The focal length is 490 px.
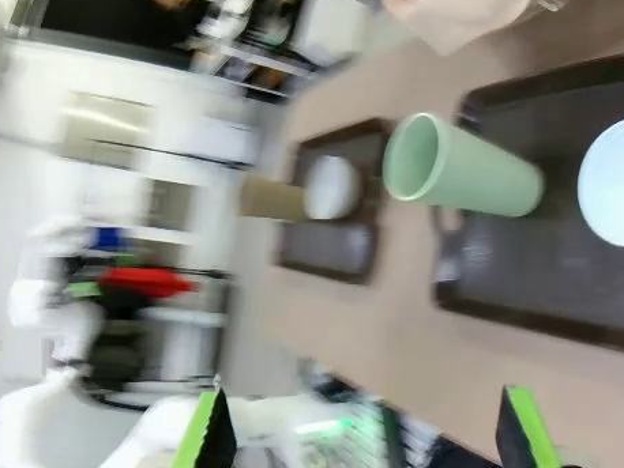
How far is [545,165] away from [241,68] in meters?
3.68

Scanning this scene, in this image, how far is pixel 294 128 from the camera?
119.6 cm

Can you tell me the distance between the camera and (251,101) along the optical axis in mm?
4979

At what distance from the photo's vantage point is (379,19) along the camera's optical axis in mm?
2952

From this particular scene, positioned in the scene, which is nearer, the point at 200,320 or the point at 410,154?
the point at 410,154

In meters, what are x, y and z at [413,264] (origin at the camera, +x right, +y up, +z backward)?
(0.146, -0.044, -0.701)

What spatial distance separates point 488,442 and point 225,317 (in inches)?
166.01

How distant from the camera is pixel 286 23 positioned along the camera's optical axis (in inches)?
132.48

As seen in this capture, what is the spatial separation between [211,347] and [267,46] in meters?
2.92

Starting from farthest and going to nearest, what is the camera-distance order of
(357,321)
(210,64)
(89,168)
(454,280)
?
(89,168), (210,64), (357,321), (454,280)

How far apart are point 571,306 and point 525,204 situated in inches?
4.82

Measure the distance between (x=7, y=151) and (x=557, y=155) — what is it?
4.68 metres

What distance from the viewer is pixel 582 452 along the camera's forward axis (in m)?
0.40

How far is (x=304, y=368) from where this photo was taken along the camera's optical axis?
3.862 ft

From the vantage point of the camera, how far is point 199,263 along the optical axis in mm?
4793

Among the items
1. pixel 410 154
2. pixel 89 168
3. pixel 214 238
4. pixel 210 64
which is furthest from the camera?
pixel 214 238

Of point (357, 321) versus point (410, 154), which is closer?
point (410, 154)

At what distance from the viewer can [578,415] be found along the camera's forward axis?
417 mm

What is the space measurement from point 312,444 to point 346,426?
0.09 metres

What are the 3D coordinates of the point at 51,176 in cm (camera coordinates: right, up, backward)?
(-241.8, 55.5, -414.0)

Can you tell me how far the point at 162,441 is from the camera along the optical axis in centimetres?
87.2

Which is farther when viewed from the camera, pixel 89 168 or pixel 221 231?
pixel 221 231

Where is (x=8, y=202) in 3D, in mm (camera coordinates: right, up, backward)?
(-2785, 325, -3958)
